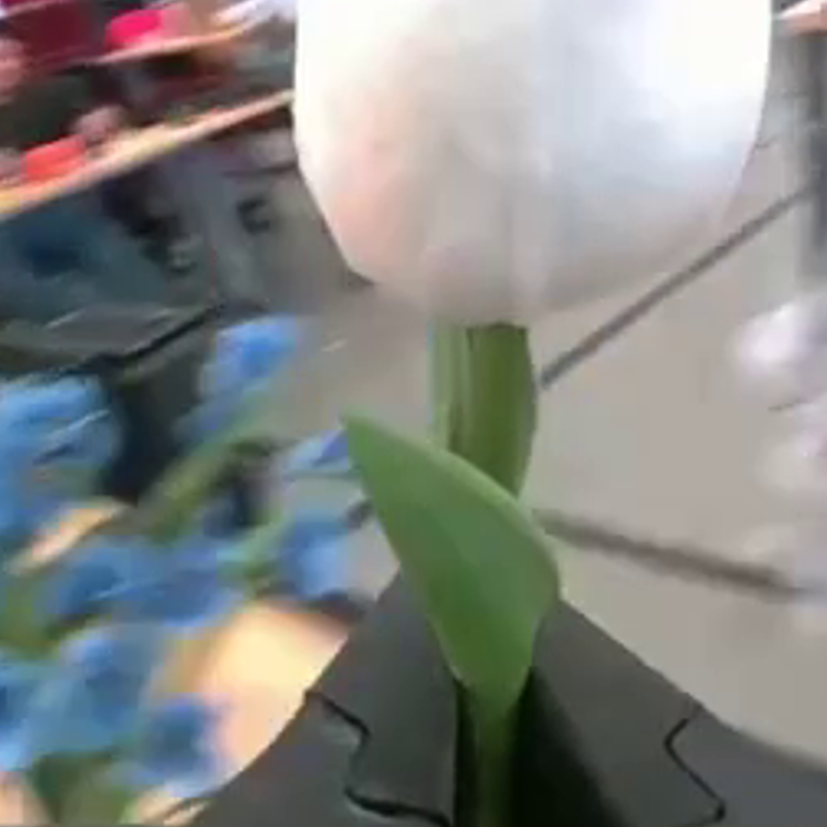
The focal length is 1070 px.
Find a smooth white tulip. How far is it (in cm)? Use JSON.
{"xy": [536, 54], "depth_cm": 8.1}
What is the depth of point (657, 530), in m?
2.237
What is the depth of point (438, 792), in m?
0.063
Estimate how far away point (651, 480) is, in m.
2.410
